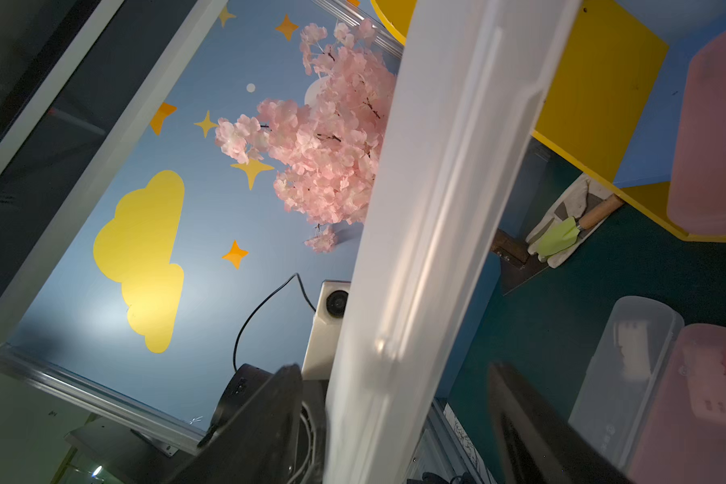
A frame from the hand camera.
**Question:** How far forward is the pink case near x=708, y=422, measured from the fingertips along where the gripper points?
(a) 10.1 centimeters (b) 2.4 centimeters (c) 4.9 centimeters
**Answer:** (a)

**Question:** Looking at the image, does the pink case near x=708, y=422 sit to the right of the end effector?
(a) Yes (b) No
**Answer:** (a)

